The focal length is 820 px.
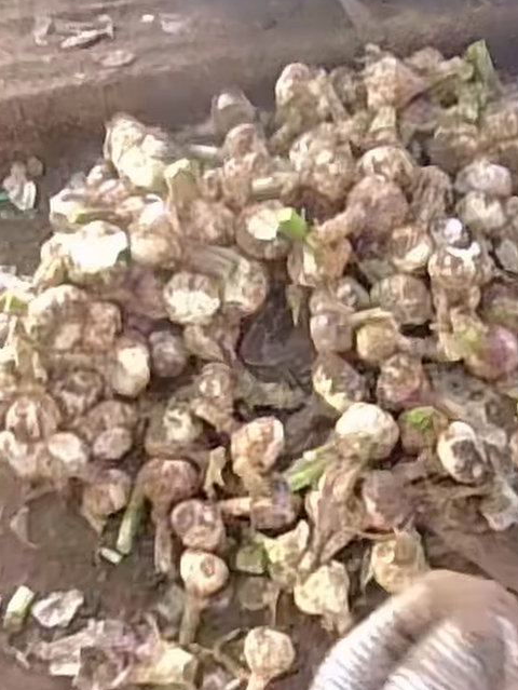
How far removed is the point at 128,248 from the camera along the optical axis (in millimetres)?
780

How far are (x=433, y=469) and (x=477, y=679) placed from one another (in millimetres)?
476

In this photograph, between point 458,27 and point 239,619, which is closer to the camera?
point 239,619

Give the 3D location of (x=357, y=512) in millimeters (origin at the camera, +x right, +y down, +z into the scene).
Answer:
(84, 139, 697)

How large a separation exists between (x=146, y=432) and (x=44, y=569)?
147 millimetres

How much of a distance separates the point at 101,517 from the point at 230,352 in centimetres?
19.0

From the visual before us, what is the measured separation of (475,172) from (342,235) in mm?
175

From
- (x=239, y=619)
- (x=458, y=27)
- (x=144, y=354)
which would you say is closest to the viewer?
(x=239, y=619)

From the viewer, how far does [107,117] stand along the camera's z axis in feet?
3.171

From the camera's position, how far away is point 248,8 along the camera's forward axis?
38.02 inches

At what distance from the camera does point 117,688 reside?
726mm

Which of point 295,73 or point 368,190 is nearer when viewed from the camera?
point 368,190

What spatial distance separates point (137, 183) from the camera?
2.809 ft

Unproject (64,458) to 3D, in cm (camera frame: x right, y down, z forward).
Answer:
(-16.5, 9.5, 74.0)

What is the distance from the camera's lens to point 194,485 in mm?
754

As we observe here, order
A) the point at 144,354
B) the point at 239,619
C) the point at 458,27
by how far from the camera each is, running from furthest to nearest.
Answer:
the point at 458,27 > the point at 144,354 > the point at 239,619

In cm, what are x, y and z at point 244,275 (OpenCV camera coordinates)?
(-1.3, -6.7, 78.8)

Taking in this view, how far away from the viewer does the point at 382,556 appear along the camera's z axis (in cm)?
68.4

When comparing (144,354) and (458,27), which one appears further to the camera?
(458,27)

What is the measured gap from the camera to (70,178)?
1018 millimetres

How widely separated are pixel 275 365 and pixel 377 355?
0.406 feet

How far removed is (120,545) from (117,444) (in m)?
0.090

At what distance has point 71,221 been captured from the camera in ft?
2.747
